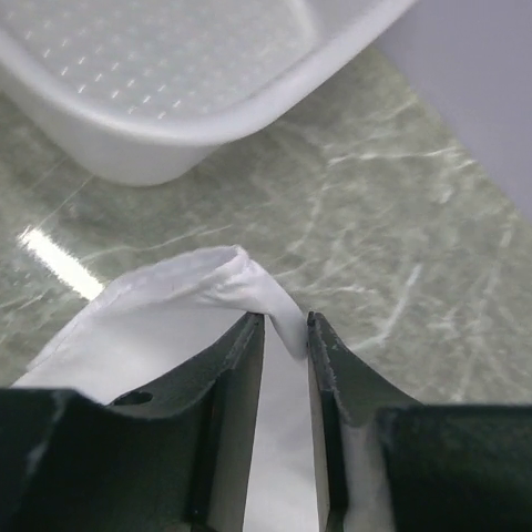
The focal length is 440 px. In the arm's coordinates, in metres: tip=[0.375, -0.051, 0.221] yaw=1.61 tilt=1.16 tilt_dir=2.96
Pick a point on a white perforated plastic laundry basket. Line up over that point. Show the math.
White perforated plastic laundry basket: at (140, 85)
Going straight down, the gripper lands at: (170, 346)
Gap right in the image ≈ -0.044 m
Gap up in the image ≈ 0.217 m
Image right, in the arm's axes = (cos(yaw), sin(yaw)) = (cos(1.61), sin(1.61)) = (-0.039, 0.999)
Image up, in the arm's axes = (-sin(yaw), cos(yaw)) = (-0.999, -0.039)
Move = gap right * image right + gap up * image up = -0.044 * (-0.039, 0.999) + 0.217 * (-0.999, -0.039) = (-0.215, -0.052) m
New position = tip + move = (0.375, -0.051) + (-0.215, -0.052) = (0.160, -0.103) m
Distance to move = sqrt((-0.215)^2 + (-0.052)^2) = 0.221 m
Lined up before the move (within 0.02 m)? 0.221 >= 0.02, so no
